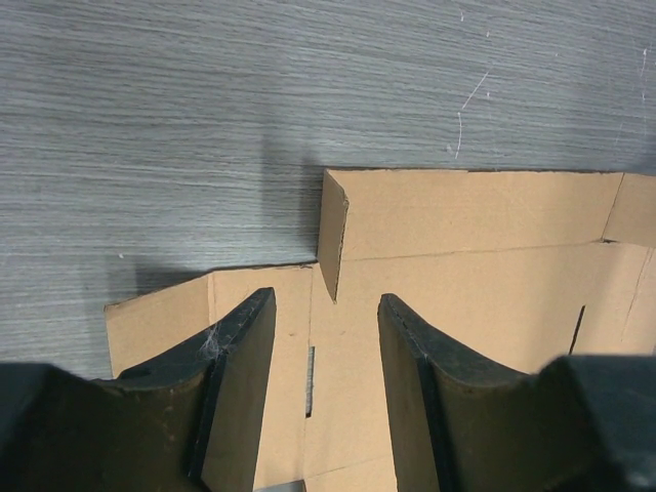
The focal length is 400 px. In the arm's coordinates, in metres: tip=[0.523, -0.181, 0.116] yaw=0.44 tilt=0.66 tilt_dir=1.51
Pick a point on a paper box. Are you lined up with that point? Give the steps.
Paper box: at (529, 265)
Going straight down, the gripper lands at: (266, 227)
Error right in the image: about 0.209 m
Error up in the image: about -0.047 m
Image right, in the arm's axes = (cos(yaw), sin(yaw)) = (cos(0.44), sin(0.44)) = (0.905, 0.426)
Image up, in the arm's axes = (-sin(yaw), cos(yaw)) = (-0.426, 0.905)
Move = error right * image right + error up * image up = 0.209 * (0.905, 0.426) + (-0.047) * (-0.426, 0.905) = (0.209, 0.046) m
Target = tip + move = (0.523, -0.181) + (0.209, 0.046) = (0.732, -0.135) m
Length of the move = sqrt(0.209^2 + 0.046^2) = 0.214 m
Lined up (within 0.02 m)? 0.214 >= 0.02, so no
